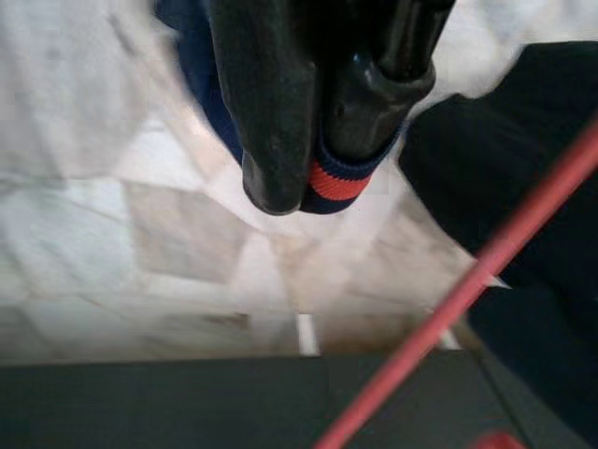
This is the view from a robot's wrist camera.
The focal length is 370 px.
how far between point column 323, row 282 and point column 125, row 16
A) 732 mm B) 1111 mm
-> A) 732 mm
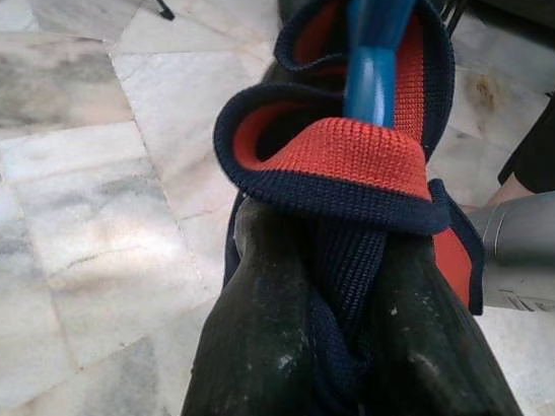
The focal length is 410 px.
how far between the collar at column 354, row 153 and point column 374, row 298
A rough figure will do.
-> 23 mm
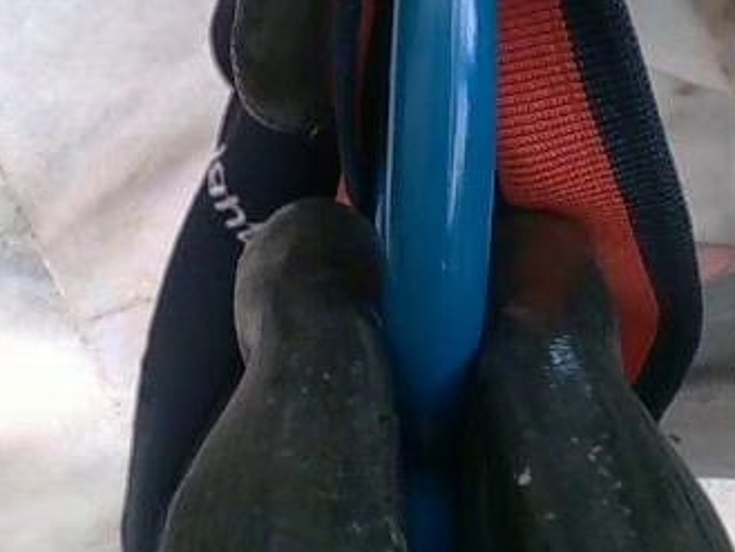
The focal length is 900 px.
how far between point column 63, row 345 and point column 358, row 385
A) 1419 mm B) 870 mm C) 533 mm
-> B) 870 mm
